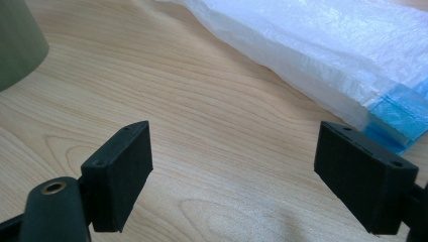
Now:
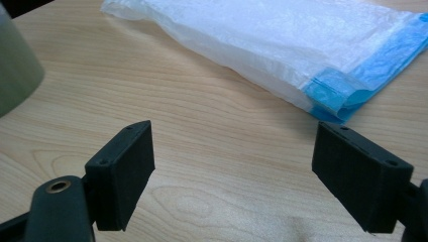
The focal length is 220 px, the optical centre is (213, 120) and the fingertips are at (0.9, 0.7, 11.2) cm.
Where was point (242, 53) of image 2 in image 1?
[292, 55]
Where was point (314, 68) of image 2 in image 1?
[383, 83]
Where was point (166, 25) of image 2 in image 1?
[198, 11]
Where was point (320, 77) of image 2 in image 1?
[392, 95]
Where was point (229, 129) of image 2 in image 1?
[269, 140]
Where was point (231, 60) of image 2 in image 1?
[274, 59]
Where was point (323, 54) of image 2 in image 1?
[377, 65]
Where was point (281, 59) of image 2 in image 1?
[341, 68]
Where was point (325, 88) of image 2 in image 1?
[400, 109]
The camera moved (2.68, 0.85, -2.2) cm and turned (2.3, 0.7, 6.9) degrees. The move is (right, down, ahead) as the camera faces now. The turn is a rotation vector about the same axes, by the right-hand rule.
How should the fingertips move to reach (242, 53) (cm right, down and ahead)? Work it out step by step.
Same point in image 1: (292, 55)
Lens distortion: small
Without the rotation = (292, 55) rotated by (-2.3, -0.7, -6.9) degrees = (280, 56)
Parallax in x = 280 - 242 = 38 px
Pixels from centre = 280 - 213 = 67 px
Depth = (focal length * move right - pixels from centre * move ahead) / parallax = (220 * 2.68 - 67 * (-2.2)) / 38 = (589.6 - (-147.4)) / 38 = 737 / 38 = 19.4 cm
Right of the camera = (x - centre x) * depth / focal length = (242 - 213) * 19.4 / 220 = 2.6 cm
Down from the camera = (y - centre y) * depth / focal length = (53 - 120) * 19.4 / 220 = -5.9 cm
Offset = (right, down, depth) - fingertips = (2.6, -5.9, 19.4) - (0.9, 0.7, 11.2) = (1.7, -6.6, 8.2) cm
Would closing now pinch that exact spot? no
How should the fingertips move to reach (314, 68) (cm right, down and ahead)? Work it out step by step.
Same point in image 1: (383, 83)
Lens distortion: small
Without the rotation = (383, 83) rotated by (-2.3, -0.7, -6.9) degrees = (372, 73)
Parallax in x = 372 - 314 = 58 px
Pixels from centre = 372 - 213 = 159 px
Depth = (focal length * move right - pixels from centre * move ahead) / parallax = (220 * 2.68 - 159 * (-2.2)) / 58 = (589.6 - (-349.8)) / 58 = 939.4 / 58 = 16.2 cm
Right of the camera = (x - centre x) * depth / focal length = (314 - 213) * 16.2 / 220 = 7.4 cm
Down from the camera = (y - centre y) * depth / focal length = (68 - 120) * 16.2 / 220 = -3.8 cm
Offset = (right, down, depth) - fingertips = (7.4, -3.8, 16.2) - (0.9, 0.7, 11.2) = (6.5, -4.5, 5.0) cm
Would closing now pinch that exact spot? no
